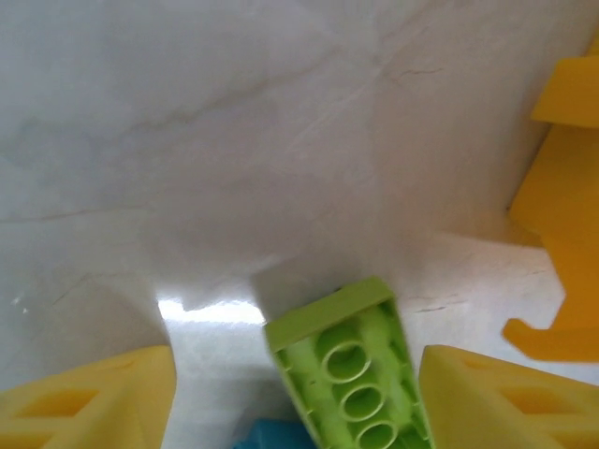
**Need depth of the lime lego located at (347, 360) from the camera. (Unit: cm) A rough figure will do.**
I'd estimate 9 cm.

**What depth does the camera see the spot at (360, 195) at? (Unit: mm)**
90 mm.

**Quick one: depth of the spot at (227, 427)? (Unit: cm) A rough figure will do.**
It's 11 cm away.

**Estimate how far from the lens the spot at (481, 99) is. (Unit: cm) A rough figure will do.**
Roughly 9 cm from the viewpoint.

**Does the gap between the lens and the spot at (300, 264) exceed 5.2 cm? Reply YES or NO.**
YES.

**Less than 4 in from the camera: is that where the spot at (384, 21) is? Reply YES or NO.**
YES.

